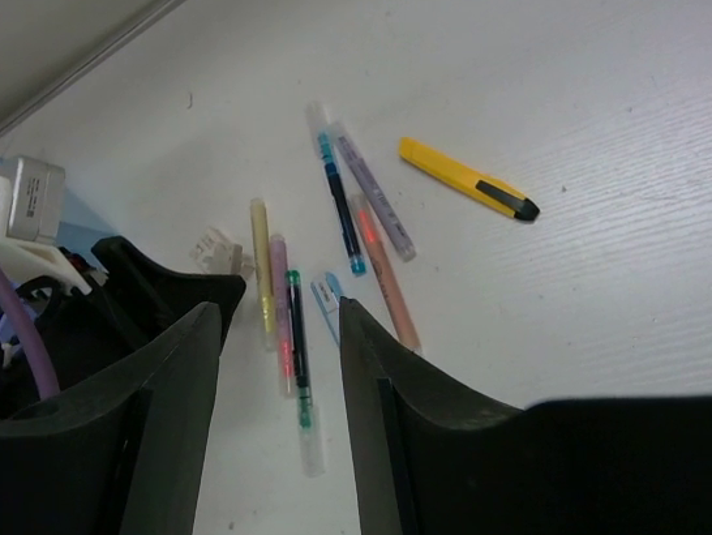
The straight-line distance between the gripper tips and the yellow box cutter is 21.1 cm.
